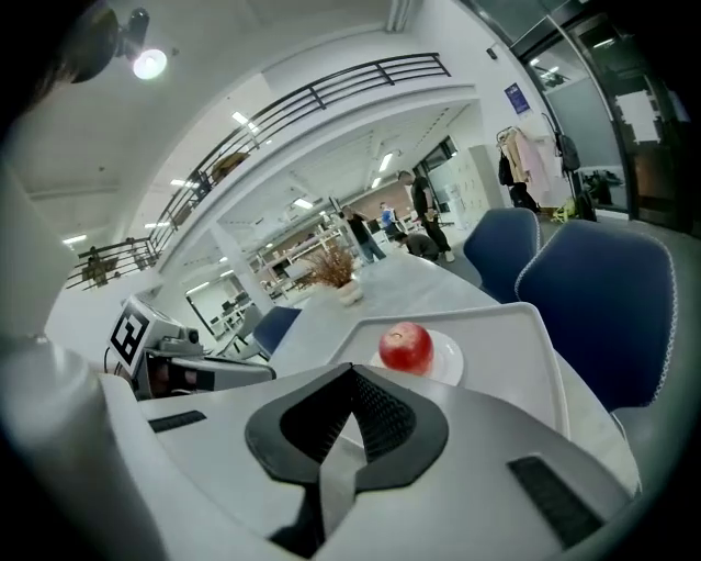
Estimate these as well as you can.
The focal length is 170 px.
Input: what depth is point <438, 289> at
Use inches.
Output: From where the picture was taken, point <438, 289> is about 17.1in away.
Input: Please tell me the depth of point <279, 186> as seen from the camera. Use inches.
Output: The z-distance from the camera to point <279, 186> is 120.9in.
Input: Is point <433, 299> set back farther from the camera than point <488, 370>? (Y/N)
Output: Y
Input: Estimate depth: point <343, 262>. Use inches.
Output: The distance between the lens and point <343, 262> is 22.7in.
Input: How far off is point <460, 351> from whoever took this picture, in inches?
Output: Along the camera's viewing axis, point <460, 351> is 8.7in out.
